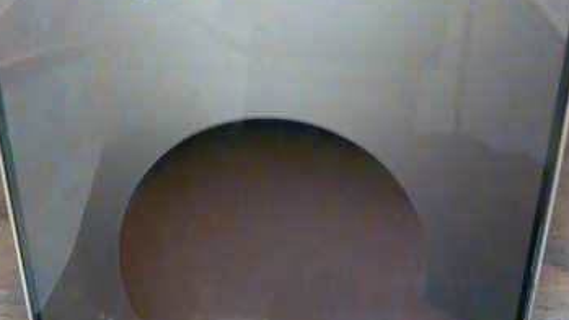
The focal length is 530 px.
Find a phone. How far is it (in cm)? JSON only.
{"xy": [281, 69], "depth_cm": 7.0}
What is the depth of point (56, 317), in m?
0.085
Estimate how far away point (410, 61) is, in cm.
6.9
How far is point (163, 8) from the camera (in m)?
0.067
